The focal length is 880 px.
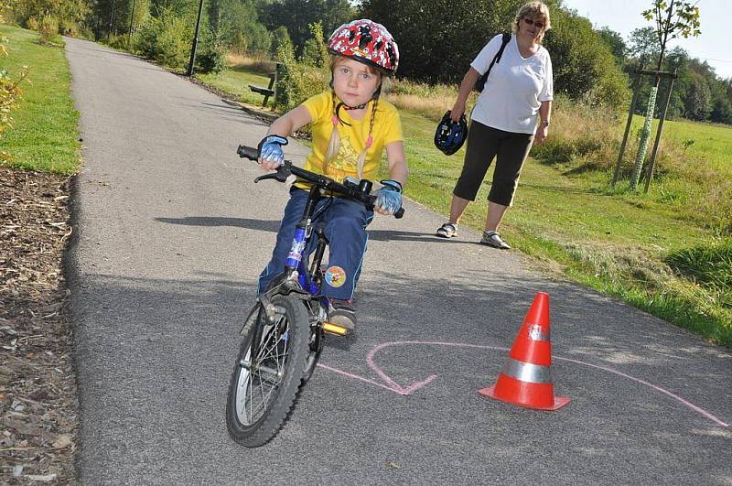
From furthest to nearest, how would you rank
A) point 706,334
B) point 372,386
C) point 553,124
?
1. point 553,124
2. point 706,334
3. point 372,386

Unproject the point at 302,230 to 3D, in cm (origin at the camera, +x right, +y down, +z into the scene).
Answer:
(-29, -6, 396)

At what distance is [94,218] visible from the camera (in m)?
7.42

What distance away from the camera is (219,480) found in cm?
330

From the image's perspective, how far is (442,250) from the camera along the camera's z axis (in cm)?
862

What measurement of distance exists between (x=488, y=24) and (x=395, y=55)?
55.7 m

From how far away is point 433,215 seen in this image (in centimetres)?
1063

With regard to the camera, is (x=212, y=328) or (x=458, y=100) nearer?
(x=212, y=328)

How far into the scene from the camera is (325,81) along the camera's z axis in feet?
70.9

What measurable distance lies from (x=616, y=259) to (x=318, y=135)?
19.3 feet

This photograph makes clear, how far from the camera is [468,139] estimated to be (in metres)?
8.99

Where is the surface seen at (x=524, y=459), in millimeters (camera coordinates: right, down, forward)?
(706, 960, 3916)

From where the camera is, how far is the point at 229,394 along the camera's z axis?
377 centimetres

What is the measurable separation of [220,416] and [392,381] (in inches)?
44.6

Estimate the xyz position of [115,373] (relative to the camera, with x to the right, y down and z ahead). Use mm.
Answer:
(-1192, 623, 4195)

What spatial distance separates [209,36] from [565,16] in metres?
30.5

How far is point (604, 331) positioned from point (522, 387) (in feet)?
6.80

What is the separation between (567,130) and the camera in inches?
864

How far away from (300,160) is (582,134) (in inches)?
387

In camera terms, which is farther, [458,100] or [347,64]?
[458,100]

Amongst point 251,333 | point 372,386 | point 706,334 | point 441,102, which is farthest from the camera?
point 441,102

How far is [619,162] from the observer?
54.8 feet

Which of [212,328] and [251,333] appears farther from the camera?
[212,328]
